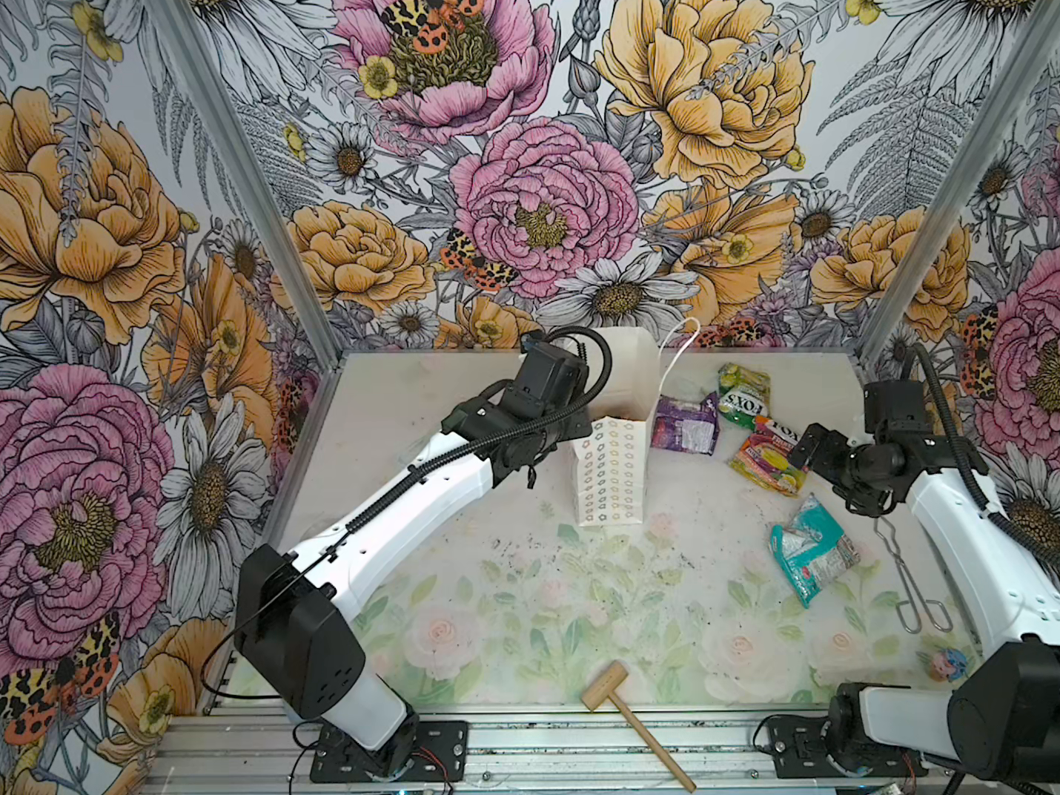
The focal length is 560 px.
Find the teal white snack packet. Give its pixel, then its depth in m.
(813, 550), 0.892 m
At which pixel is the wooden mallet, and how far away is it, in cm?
(602, 689), 78.7 cm
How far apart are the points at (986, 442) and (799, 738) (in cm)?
56.6
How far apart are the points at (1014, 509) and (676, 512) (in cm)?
51.6
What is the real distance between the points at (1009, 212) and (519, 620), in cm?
98.9
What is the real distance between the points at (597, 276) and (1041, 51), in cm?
74.1
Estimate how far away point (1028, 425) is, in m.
0.843
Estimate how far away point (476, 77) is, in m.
0.852
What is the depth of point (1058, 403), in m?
0.789
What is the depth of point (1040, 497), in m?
0.822
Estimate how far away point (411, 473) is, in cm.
50.9
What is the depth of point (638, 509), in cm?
94.5
